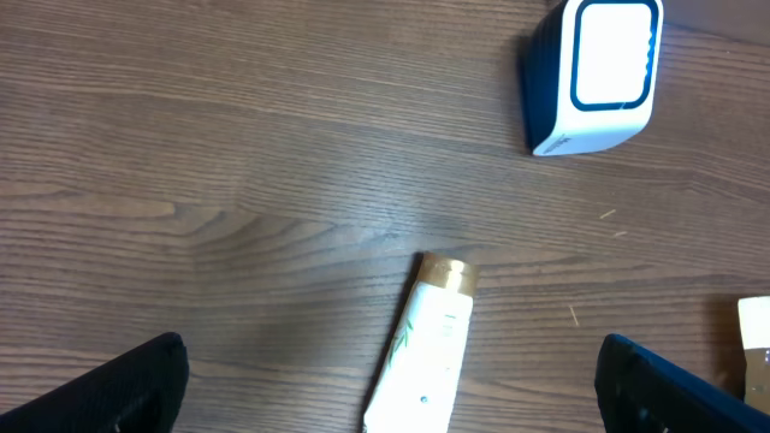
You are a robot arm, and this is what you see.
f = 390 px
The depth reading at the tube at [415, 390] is 29.9 centimeters.
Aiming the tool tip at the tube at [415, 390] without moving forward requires 2.2 centimeters right and 17.8 centimeters down.
